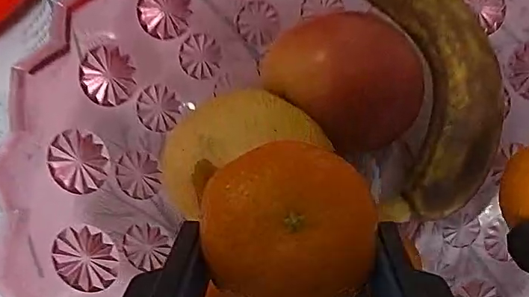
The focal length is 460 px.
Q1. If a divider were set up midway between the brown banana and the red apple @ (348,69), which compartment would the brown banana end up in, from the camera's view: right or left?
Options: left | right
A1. right

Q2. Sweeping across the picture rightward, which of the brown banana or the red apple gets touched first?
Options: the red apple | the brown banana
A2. the red apple

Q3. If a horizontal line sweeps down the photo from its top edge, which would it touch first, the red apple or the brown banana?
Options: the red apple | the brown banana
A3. the red apple

